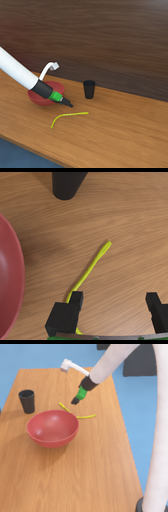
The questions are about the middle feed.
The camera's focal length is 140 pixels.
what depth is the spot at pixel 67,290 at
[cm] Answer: About 22.6cm
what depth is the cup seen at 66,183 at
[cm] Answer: About 20.9cm
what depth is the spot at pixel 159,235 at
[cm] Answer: About 30.5cm
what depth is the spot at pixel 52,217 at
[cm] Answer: About 25.0cm
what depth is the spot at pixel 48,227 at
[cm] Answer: About 24.4cm
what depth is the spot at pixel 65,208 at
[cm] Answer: About 26.0cm
